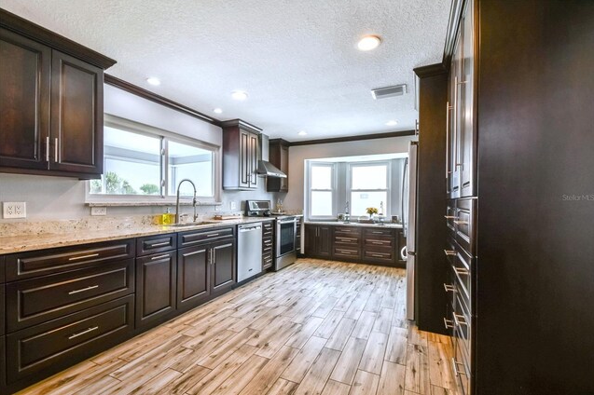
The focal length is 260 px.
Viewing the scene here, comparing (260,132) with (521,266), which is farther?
(260,132)

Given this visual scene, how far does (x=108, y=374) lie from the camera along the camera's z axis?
182cm

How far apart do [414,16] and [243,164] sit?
310 cm

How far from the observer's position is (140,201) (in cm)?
295

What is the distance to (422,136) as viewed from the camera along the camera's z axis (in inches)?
96.1

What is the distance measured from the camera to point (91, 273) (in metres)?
1.97

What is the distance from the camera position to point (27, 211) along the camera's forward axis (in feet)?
6.92

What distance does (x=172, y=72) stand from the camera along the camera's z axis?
2554 millimetres

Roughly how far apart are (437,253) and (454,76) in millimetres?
1472

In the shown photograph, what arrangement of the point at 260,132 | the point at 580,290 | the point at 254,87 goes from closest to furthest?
the point at 580,290 → the point at 254,87 → the point at 260,132

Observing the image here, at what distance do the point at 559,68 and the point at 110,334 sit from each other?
3.26m

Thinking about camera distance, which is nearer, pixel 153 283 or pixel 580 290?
pixel 580 290

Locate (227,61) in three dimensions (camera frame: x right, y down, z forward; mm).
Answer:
(-619, -1224, 2344)

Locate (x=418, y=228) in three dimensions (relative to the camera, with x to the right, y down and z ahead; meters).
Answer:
(1.14, 0.29, 2.47)

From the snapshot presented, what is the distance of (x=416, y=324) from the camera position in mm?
2557

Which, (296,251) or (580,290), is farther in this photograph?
(296,251)

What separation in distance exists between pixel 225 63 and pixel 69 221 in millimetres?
2000

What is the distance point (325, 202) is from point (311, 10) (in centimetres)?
444

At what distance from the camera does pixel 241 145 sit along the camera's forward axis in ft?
13.9

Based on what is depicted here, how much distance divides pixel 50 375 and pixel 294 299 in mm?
2183

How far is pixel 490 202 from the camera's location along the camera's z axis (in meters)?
1.21

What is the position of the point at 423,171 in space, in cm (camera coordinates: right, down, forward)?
(118, -24, 244)

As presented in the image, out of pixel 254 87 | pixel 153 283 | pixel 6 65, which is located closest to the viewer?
pixel 6 65
